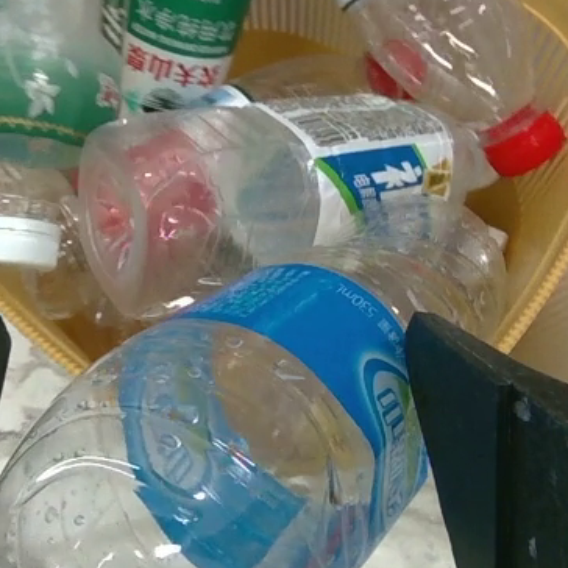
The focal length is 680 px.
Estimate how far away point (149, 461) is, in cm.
10.6
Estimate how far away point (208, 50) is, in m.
0.305
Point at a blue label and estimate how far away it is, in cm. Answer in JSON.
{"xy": [225, 511], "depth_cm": 10.4}
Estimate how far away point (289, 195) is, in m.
0.226
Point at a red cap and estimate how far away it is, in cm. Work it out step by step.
Pixel: (528, 138)
Edge pixels: (490, 163), (556, 120)
Apparent span = √((556 - 490)² + (163 - 120)²) = 79 px
Real span ≈ 3.1 cm
Depth = focal length × real span / apparent span = 680 × 3.1 / 79 = 26.7 cm
